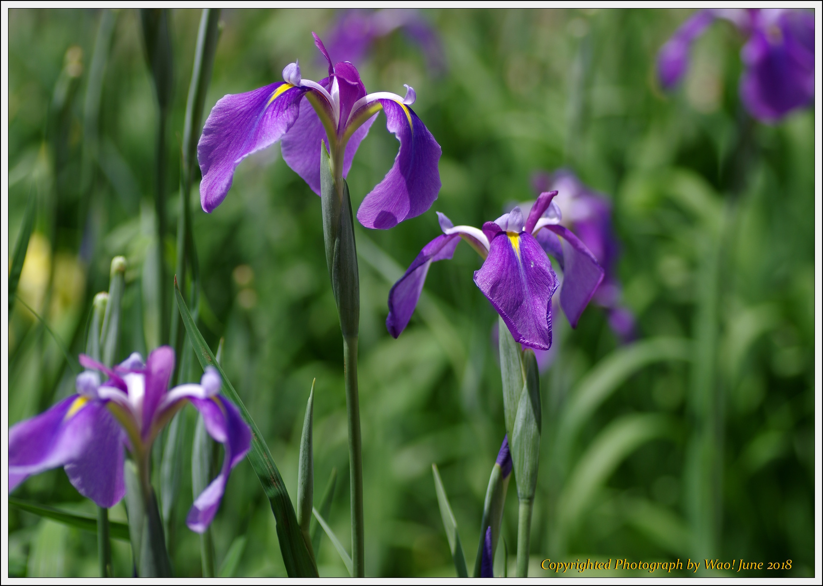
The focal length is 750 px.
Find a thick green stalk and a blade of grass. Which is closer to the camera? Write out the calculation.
Thick green stalk: at (189, 163), depth ~ 46.0 cm
Blade of grass: at (258, 463), depth ~ 36.0 cm
Compare the depths: 36.0 < 46.0
Closer: blade of grass
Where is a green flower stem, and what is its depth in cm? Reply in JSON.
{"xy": [355, 453], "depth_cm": 35.4}
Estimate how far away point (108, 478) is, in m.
0.330
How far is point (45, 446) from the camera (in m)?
0.309
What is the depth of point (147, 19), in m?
0.497
